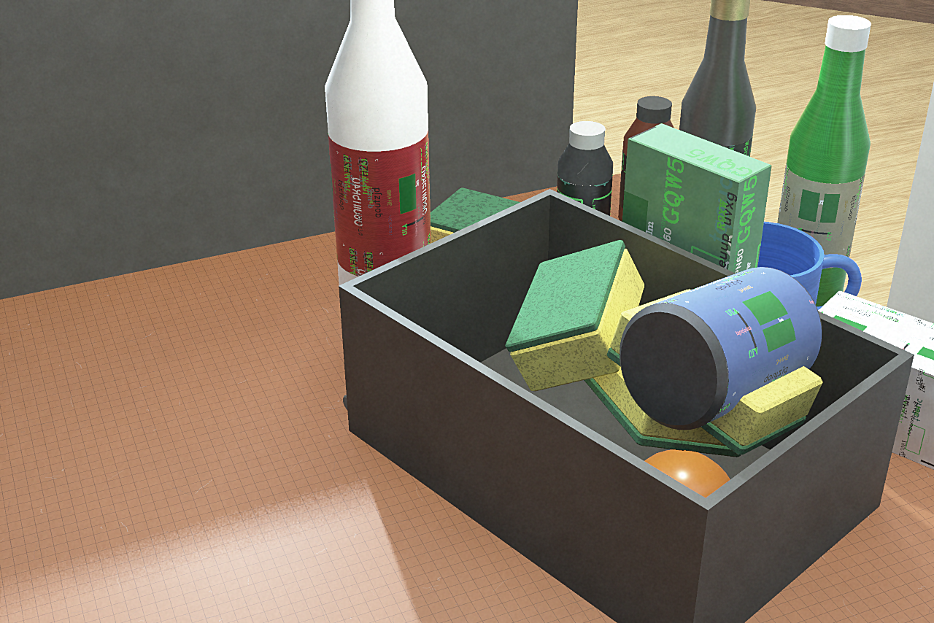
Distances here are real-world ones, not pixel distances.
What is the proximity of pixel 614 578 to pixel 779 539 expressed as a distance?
97 mm

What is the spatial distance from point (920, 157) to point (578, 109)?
1616 mm

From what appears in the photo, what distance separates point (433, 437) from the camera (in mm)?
797

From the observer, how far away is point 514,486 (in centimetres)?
74.9

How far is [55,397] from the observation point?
91.2 centimetres

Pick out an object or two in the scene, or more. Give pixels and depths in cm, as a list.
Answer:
- sponge (573, 316): 77.5 cm

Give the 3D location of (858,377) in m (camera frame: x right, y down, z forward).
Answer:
(0.243, 0.041, 0.772)

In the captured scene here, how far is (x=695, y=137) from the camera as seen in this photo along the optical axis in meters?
0.865

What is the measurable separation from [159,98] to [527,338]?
625mm

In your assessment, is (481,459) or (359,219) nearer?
(481,459)

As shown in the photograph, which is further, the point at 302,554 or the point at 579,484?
the point at 302,554

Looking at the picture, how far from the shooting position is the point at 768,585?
72.6cm

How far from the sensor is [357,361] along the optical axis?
2.725 ft

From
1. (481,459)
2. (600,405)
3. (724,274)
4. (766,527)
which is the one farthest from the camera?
(600,405)

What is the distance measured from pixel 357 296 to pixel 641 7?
294.3 centimetres

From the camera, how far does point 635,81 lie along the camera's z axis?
10.159ft

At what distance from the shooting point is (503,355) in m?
0.949

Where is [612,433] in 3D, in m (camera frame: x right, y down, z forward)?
(0.102, 0.085, 0.868)
